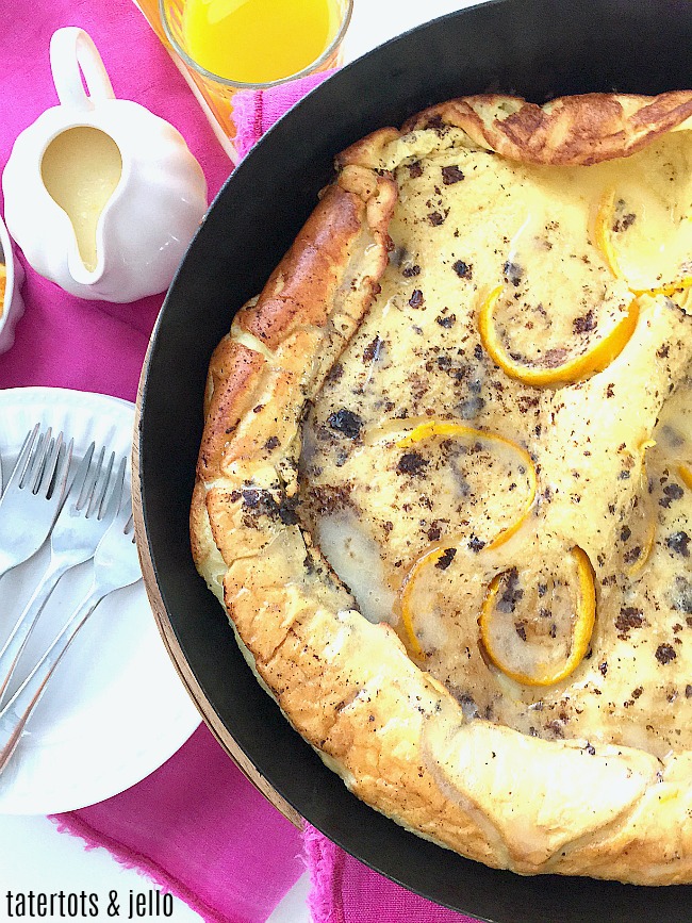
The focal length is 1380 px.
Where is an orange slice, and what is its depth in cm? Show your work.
Position in the image: (456, 541)
Opposite edges: (409, 649), (485, 432)
Size in the image = sqrt((485 - 409)^2 + (649 - 432)^2) = 230 px
Actual size ≈ 8.7 cm
Distance = focal length * actual size / size in the image = 1380 * 8.7 / 230 = 52.2 cm
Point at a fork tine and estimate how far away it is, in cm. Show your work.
Position in the image: (80, 478)
Opposite edges: (72, 510), (93, 442)
Size in the image = sqrt((93 - 72)^2 + (510 - 442)^2) = 71 px
Actual size ≈ 3.1 cm
Distance = focal length * actual size / size in the image = 1380 * 3.1 / 71 = 60.3 cm
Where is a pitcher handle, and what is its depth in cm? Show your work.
Position in the image: (76, 66)
Opposite edges: (64, 28), (92, 108)
Size in the image = sqrt((92 - 64)^2 + (108 - 28)^2) = 85 px
Actual size ≈ 3.5 cm
Distance = focal length * actual size / size in the image = 1380 * 3.5 / 85 = 56.8 cm
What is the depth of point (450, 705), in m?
0.506
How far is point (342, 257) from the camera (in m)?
0.520
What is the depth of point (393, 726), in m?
0.500
